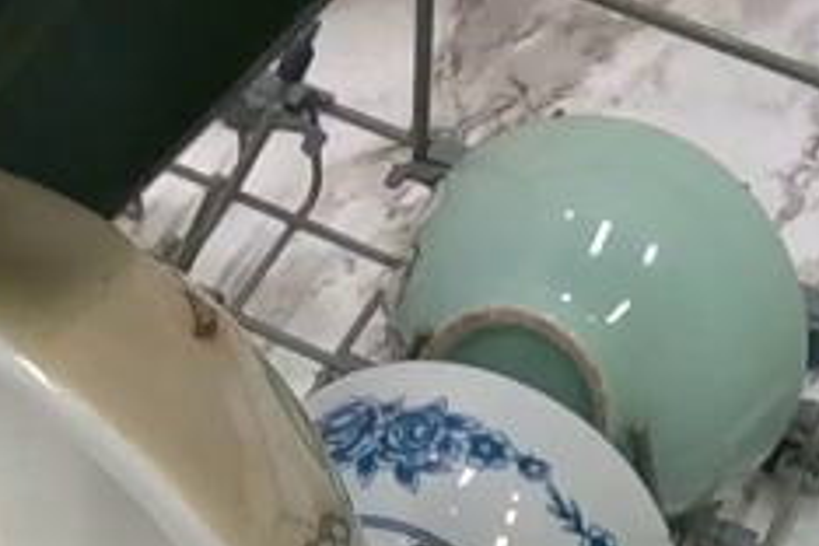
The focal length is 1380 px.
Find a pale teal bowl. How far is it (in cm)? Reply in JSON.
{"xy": [596, 264], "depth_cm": 34.1}
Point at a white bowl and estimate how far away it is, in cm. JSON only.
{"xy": [456, 460], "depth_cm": 30.7}
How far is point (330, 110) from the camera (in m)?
0.47
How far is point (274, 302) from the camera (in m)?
0.50
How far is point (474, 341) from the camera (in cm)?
33.7
